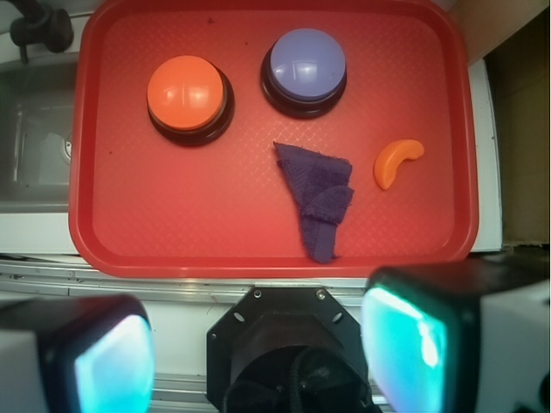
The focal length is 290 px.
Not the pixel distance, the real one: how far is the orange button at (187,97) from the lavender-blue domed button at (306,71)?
4.5 inches.
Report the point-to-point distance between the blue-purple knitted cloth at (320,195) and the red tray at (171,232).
6.2 inches.
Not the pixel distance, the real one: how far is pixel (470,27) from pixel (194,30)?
11.9 inches.
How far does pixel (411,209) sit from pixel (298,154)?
5.3 inches.
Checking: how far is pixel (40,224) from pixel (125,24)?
9.7 inches.
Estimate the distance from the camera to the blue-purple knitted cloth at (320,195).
10.9 inches.
